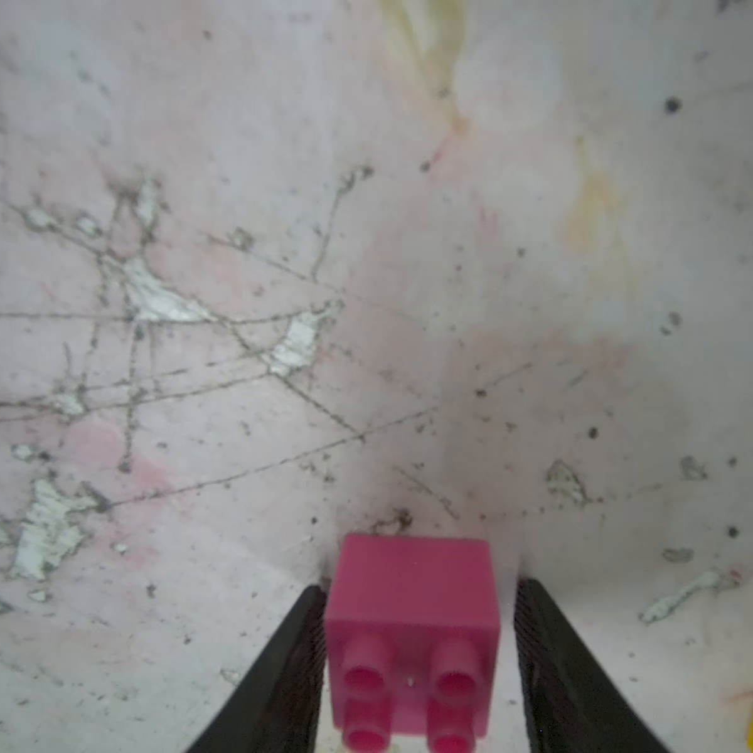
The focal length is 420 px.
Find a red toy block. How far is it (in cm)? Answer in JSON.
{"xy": [411, 602], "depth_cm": 7.8}
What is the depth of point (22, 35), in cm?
6.1
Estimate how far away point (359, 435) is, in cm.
8.3
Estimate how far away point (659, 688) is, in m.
0.106
